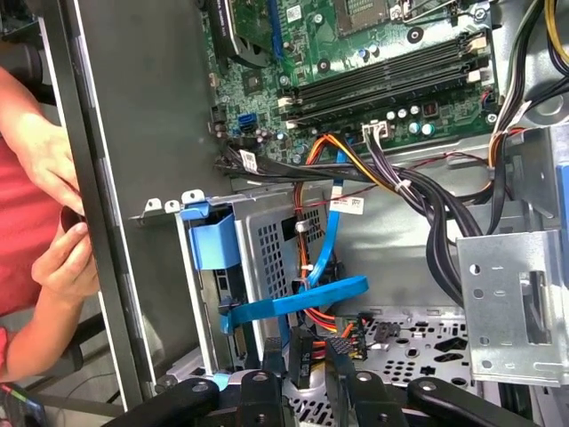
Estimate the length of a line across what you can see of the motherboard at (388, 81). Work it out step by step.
Actual size ≈ 25.0 cm
Edges: (210, 81), (495, 81)
Size in the image = 495 - 210 = 285 px
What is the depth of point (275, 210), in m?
0.251
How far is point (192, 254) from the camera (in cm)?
22.3
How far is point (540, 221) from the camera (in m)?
0.166
